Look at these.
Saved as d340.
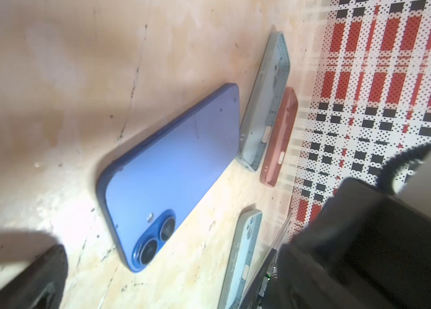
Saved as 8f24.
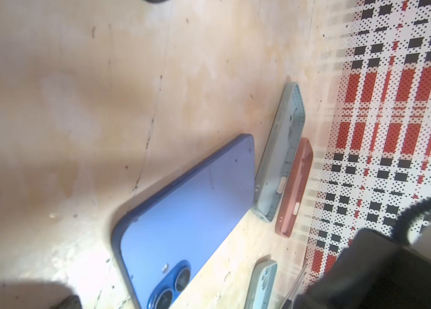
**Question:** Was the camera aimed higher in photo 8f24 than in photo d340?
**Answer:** yes

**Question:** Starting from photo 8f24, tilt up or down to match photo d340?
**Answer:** down

